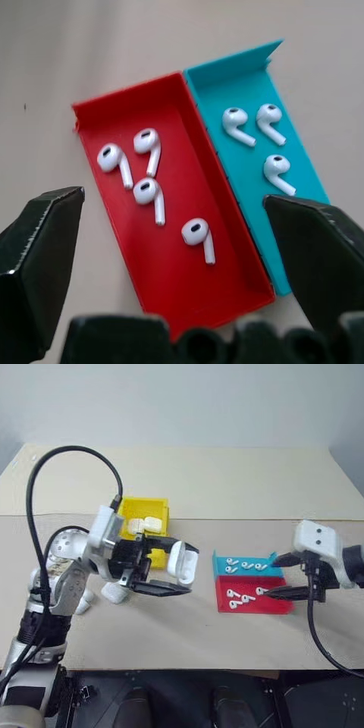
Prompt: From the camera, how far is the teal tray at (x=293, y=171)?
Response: 21.8 cm.

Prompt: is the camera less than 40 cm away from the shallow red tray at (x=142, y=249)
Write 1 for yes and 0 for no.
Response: 1

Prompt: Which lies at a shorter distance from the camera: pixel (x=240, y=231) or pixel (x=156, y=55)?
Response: Pixel (x=240, y=231).

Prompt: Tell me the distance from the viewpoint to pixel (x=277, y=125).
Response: 22.4 cm.

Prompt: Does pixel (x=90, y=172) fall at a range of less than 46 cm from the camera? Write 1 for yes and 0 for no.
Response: 1

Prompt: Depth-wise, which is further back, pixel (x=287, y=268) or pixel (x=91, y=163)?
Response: Pixel (x=91, y=163).

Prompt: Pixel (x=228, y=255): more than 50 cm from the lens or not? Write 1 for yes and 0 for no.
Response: 0

